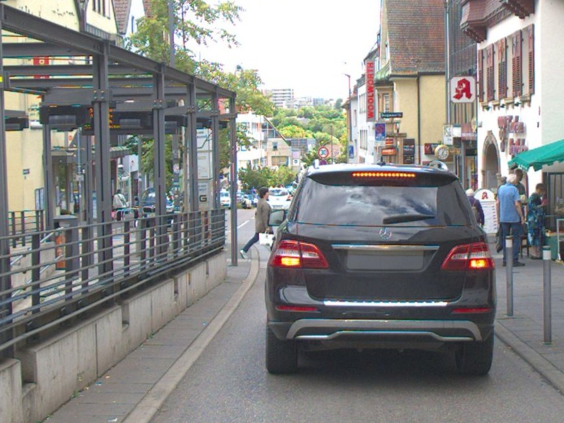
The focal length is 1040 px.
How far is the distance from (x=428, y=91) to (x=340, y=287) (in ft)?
169

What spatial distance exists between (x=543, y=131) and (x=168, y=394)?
16766 millimetres

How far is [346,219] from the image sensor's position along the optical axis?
26.5ft

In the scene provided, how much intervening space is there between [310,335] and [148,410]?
140 cm

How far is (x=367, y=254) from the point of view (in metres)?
8.06

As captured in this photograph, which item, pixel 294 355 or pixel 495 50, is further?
pixel 495 50

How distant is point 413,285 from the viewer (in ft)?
26.1

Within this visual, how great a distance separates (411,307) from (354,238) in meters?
0.67

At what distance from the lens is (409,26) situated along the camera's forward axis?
197 feet

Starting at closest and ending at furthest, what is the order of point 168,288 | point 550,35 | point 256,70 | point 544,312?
point 168,288, point 544,312, point 550,35, point 256,70

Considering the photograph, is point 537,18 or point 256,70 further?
point 256,70

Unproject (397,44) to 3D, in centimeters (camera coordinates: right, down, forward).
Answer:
(663, -918, 5951)

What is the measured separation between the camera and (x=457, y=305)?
7860 millimetres

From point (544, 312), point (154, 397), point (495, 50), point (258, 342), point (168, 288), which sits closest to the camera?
point (154, 397)

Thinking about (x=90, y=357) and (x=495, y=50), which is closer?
(x=90, y=357)

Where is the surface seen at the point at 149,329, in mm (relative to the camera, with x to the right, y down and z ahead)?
(-1319, 1123, 10528)

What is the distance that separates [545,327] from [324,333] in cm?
434

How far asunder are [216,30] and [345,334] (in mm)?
18881

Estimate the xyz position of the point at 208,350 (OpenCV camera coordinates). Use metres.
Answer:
(-0.70, 1.29, 10.19)

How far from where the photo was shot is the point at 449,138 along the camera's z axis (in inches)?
2028

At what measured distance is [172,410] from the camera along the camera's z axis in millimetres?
7404

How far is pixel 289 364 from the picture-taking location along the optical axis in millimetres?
8639

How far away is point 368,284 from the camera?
801 cm
